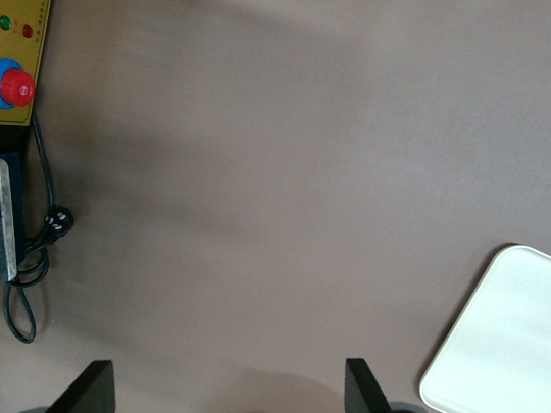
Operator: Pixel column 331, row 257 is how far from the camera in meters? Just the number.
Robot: 0.516
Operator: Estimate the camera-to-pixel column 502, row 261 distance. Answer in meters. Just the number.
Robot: 0.498
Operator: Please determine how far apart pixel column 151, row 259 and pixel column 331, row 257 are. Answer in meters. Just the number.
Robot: 0.241
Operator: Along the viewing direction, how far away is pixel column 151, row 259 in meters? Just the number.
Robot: 0.531
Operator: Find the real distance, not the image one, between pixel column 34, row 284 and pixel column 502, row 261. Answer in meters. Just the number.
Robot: 0.628
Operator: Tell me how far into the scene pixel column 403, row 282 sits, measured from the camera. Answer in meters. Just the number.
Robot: 0.516
